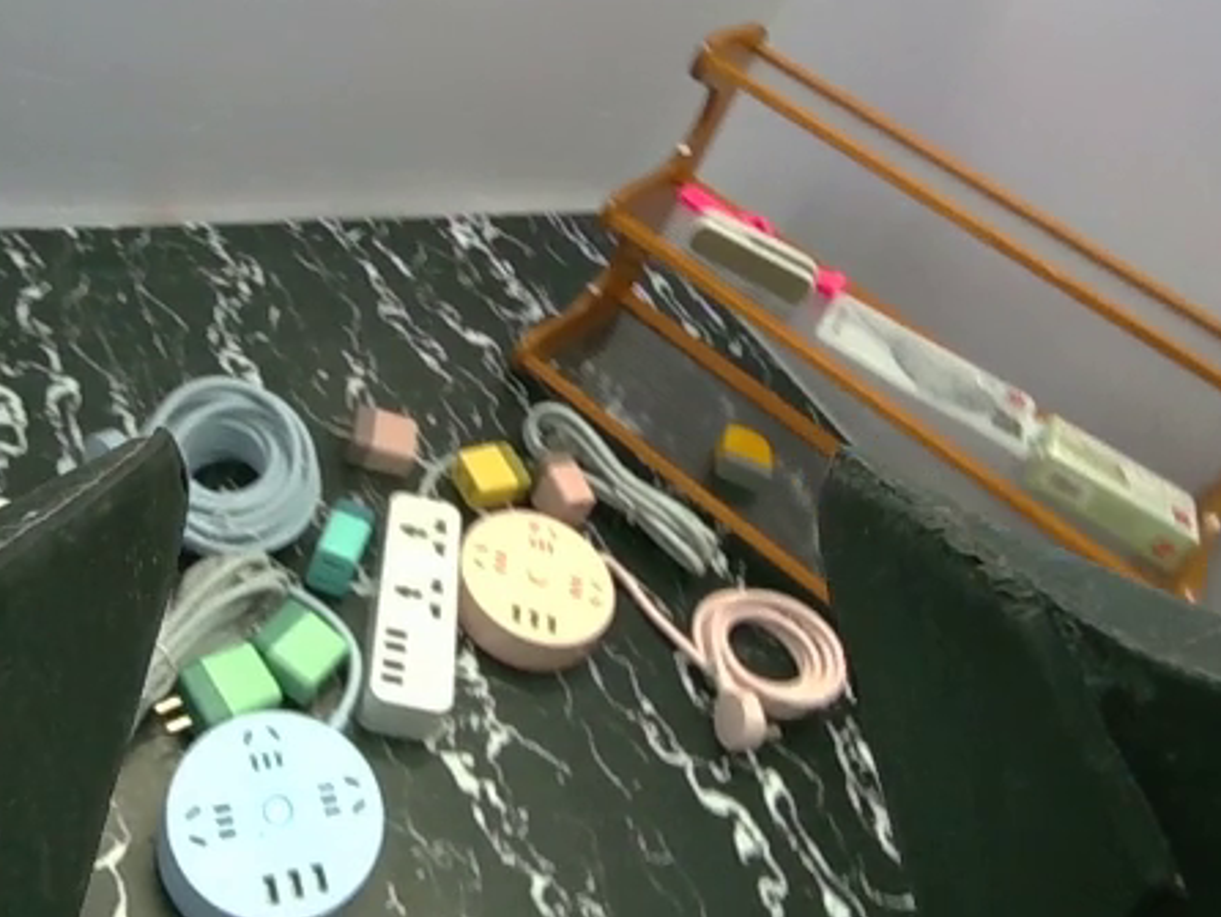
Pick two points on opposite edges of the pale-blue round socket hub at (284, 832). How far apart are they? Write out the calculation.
Physical size: about 10.5 cm
Endpoints: (165, 832), (381, 832)
Apparent size = 381 - 165 = 216 px
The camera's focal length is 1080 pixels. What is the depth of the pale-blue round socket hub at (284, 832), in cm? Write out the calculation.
Depth = focal length * physical size / apparent size = 1080 * 10.5 / 216 = 52.5 cm
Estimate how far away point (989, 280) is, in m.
0.94
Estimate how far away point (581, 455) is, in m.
0.82
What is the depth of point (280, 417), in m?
0.69
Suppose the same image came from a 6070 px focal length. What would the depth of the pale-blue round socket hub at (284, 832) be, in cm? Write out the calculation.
Depth = focal length * physical size / apparent size = 6070 * 10.5 / 216 = 295.1 cm
